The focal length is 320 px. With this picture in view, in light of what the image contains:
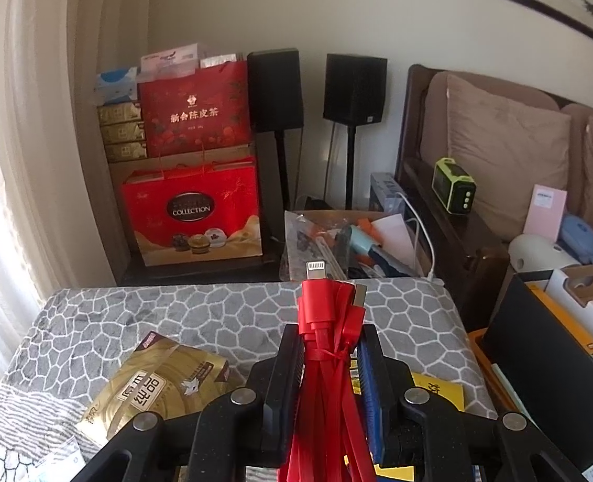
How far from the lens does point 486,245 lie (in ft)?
1.79

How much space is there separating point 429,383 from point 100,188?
0.79 metres

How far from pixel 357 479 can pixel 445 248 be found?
64.3 cm

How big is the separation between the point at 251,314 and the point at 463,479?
357 millimetres

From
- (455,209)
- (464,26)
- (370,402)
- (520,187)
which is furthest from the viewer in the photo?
(464,26)

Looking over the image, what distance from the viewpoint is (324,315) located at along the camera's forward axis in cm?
10.5

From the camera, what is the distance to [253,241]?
805 mm

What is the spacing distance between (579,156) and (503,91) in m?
0.44

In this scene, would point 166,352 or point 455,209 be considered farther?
point 455,209

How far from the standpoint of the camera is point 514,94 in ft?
2.86

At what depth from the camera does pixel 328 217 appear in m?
0.89

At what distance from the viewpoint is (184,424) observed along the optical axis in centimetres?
7.2

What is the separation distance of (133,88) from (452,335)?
2.763 feet

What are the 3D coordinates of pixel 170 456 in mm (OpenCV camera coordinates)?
(-34, 54, 64)

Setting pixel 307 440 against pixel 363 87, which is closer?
pixel 307 440

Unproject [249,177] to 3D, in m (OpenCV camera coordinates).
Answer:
(-0.108, -0.144, 0.720)

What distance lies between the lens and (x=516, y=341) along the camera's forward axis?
1.018 feet

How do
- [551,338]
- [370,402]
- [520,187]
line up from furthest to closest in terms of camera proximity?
[520,187], [551,338], [370,402]

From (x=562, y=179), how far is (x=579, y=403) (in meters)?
0.98

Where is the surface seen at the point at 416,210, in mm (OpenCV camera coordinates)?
(334, -88, 864)

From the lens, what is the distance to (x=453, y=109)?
86.3 centimetres

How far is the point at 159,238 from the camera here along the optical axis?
754 millimetres
